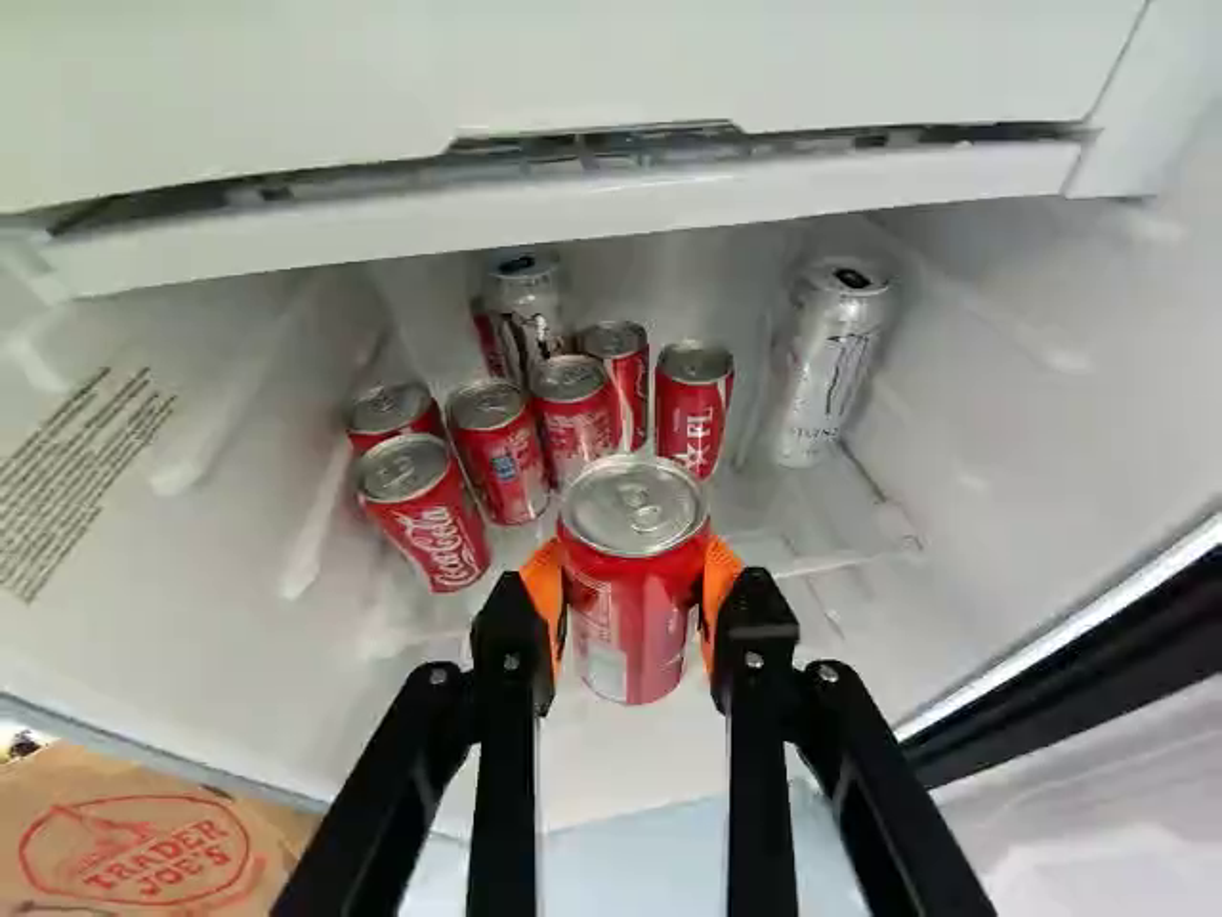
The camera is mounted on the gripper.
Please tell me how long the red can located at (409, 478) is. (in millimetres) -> Around 107 mm, longest side.
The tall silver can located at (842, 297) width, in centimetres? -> That'd be about 6.7 cm.
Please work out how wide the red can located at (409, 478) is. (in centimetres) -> Around 5.0 cm, I'd say.
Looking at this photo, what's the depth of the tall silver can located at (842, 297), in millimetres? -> Roughly 282 mm.
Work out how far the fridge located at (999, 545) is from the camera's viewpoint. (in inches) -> Maybe 10.6 in.
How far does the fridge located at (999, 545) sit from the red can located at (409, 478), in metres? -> About 0.348 m apart.
